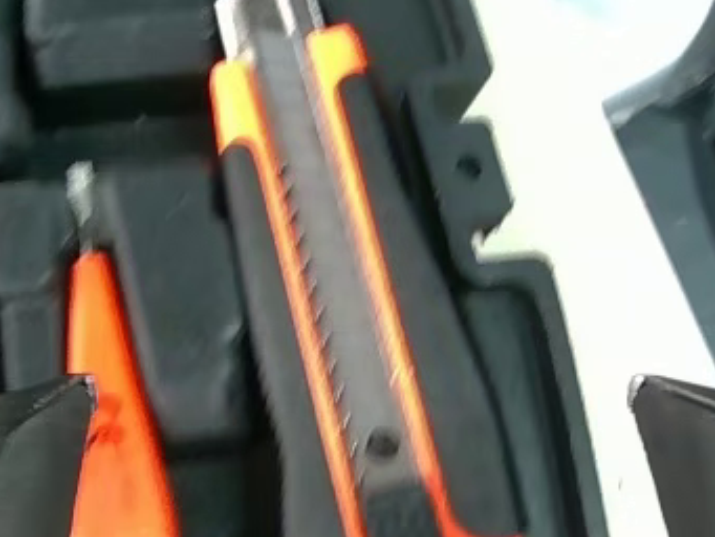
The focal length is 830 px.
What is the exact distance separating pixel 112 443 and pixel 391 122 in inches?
3.07

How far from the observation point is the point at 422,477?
13.1 cm

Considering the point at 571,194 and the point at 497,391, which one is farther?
the point at 571,194

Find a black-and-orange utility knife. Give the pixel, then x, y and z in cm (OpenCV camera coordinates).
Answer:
(361, 464), at (0.1, 3.2, 13.2)

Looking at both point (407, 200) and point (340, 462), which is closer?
point (340, 462)

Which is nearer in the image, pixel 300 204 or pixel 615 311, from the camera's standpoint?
pixel 300 204

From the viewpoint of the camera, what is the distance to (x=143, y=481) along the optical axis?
13.0 cm

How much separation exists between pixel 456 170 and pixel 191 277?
51 mm

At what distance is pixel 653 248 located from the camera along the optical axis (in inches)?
7.49

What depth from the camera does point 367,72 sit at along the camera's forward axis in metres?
0.16

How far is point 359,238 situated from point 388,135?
0.081ft

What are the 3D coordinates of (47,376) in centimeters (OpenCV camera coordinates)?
(-5.2, 1.8, 13.6)

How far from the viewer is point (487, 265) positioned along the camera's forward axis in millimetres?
148

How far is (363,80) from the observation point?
0.517ft

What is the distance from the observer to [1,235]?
140 millimetres

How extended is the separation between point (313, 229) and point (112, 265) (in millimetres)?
36

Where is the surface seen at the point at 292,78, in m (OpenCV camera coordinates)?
(-0.012, -0.035, 0.157)

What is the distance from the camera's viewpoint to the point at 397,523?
0.419 feet
